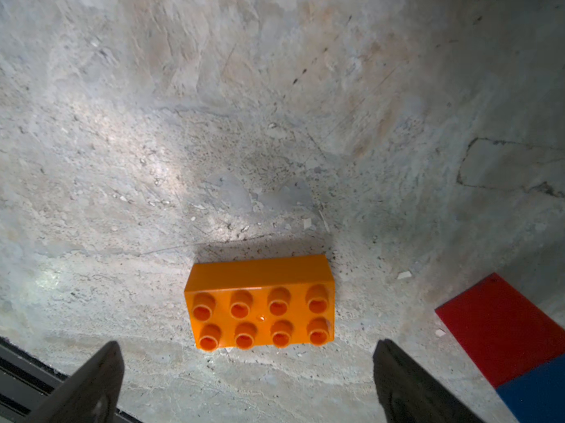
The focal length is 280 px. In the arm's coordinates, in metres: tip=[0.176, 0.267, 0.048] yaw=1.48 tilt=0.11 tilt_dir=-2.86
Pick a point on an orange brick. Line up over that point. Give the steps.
Orange brick: at (255, 301)
Spot straight below the gripper: (246, 307)
Offset right in the image ≈ 0.003 m
Offset up in the image ≈ 0.000 m
Image right, in the arm's axes = (cos(yaw), sin(yaw)) = (cos(1.48), sin(1.48)) = (0.091, 0.996)
Image up, in the arm's axes = (-sin(yaw), cos(yaw)) = (-0.996, 0.091)
Move = offset right · image right + offset up · image up = 0.003 · (0.091, 0.996) + 0.000 · (-0.996, 0.091) = (0.000, 0.003) m
Target = tip + move = (0.176, 0.267) + (0.000, 0.003) = (0.176, 0.270) m
Length of the move = √(0.000² + 0.003²) = 0.003 m
Lined up before moving (within 0.02 m)? 0.003 < 0.02, so yes
